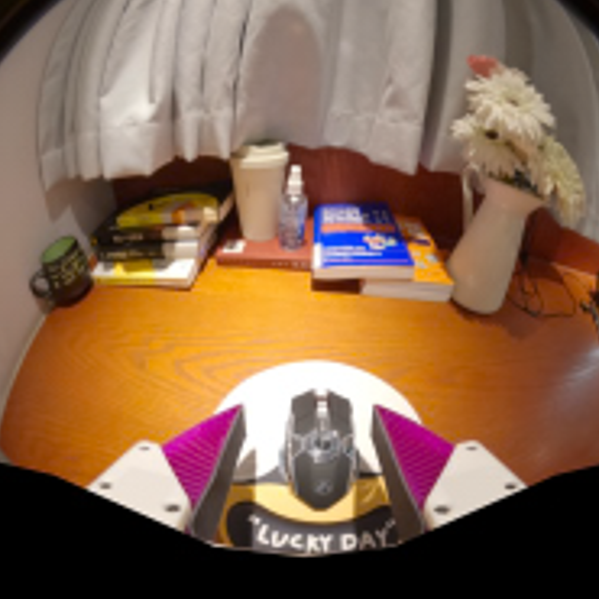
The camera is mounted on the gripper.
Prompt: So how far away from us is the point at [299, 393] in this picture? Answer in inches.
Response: 11.9 inches

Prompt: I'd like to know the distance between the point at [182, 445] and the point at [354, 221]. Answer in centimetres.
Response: 46.1 centimetres

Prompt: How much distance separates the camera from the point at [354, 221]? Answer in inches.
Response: 19.3 inches

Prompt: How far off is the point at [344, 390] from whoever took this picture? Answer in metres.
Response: 0.305 metres

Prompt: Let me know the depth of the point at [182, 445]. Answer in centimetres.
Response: 10.6 centimetres

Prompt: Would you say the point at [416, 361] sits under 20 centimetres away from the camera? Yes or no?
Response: no

